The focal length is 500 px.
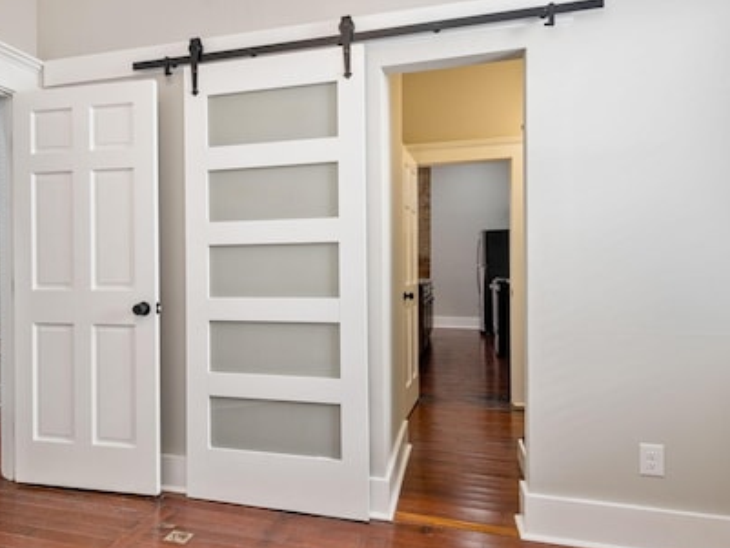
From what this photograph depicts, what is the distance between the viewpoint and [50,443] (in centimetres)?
248

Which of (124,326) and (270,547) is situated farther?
(124,326)

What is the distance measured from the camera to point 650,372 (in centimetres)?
224

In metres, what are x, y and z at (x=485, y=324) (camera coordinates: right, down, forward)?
(2.02, 0.91, 9.18)

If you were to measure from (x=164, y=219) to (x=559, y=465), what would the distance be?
7.29ft

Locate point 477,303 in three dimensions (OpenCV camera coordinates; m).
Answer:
(2.03, 0.56, 9.80)

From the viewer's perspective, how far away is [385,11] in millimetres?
2407

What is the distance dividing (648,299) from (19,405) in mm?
3117

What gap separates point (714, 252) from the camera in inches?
87.0

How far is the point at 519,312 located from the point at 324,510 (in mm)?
2602

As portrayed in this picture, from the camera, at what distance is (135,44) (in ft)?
8.61

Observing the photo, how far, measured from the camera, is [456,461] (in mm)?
3146

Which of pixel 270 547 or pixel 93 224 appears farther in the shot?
pixel 93 224

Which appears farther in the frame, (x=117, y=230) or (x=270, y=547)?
(x=117, y=230)

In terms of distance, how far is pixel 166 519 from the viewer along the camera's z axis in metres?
2.23

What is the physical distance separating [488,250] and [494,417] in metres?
5.12

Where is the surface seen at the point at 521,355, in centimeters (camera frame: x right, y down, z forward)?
(124, 68, 434)

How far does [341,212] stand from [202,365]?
104 cm

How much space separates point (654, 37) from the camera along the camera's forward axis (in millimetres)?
2244

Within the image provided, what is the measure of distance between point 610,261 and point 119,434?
246 cm

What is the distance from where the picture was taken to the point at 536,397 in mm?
2301
